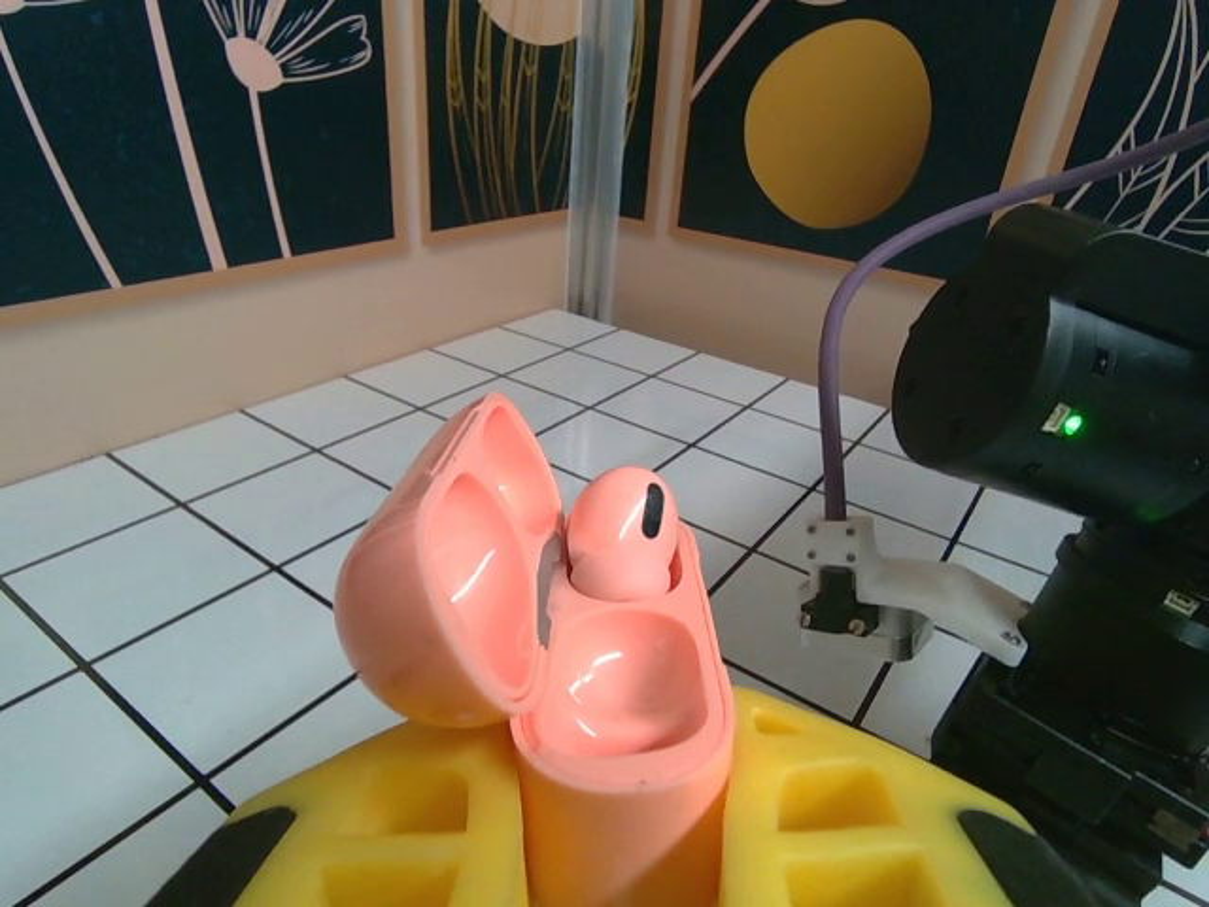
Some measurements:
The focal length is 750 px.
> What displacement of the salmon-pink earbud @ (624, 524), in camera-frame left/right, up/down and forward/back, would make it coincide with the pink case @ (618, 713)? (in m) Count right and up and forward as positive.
-0.001, -0.018, -0.018
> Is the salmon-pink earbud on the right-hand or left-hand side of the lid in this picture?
right
